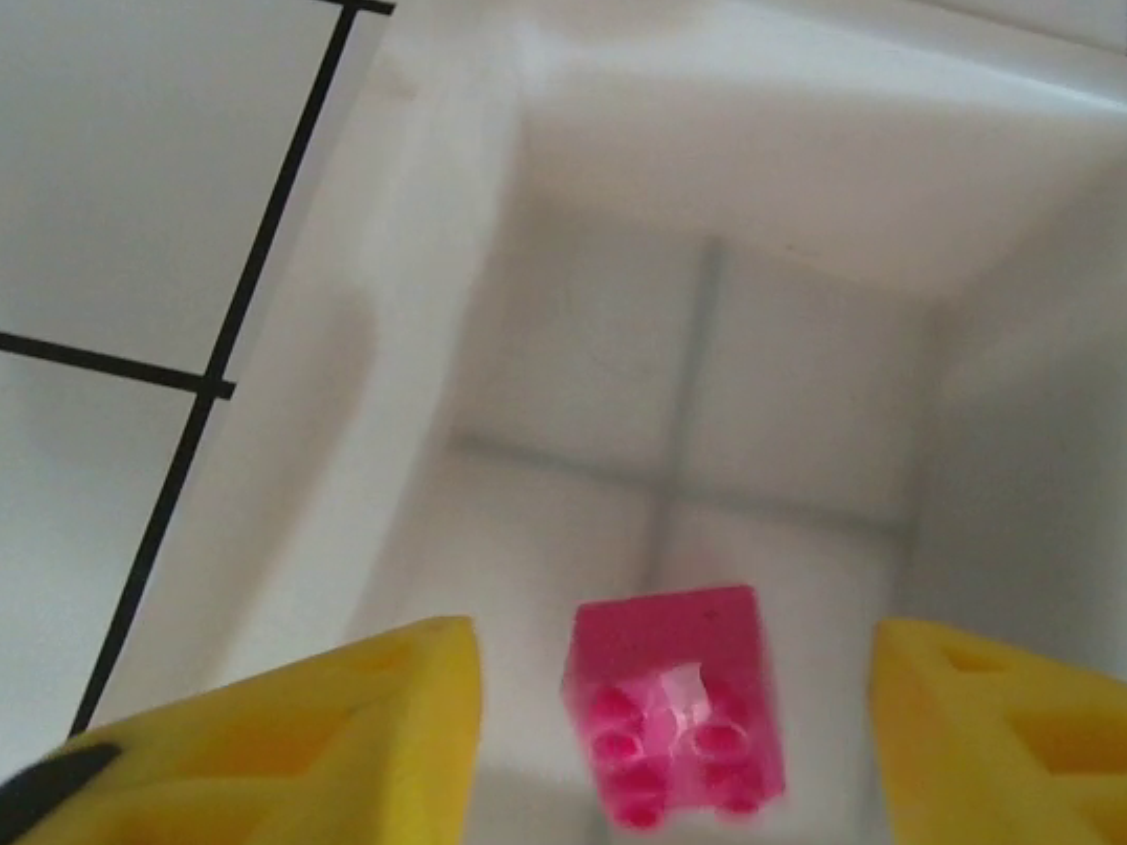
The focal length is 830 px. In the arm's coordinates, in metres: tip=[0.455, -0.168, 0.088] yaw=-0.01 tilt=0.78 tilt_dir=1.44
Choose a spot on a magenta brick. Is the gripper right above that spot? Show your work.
Magenta brick: at (667, 686)
Going straight down, the gripper lands at: (642, 648)
Offset right in the image ~ 0.003 m
Offset up in the image ~ -0.005 m
Image right, in the arm's axes = (cos(yaw), sin(yaw)) = (cos(-0.01), sin(-0.01)) = (1.000, -0.010)
Image up, in the arm's axes = (-sin(yaw), cos(yaw)) = (0.010, 1.000)
Move = offset right * image right + offset up * image up = 0.003 * (1.000, -0.010) + (-0.005) * (0.010, 1.000) = (0.003, -0.005) m
Goal = tip + move = (0.455, -0.168) + (0.003, -0.005) = (0.458, -0.173) m
Distance to move = sqrt(0.003**2 + (-0.005)**2) = 0.006 m
Lined up (within 0.02 m)? 0.006 < 0.02, so yes
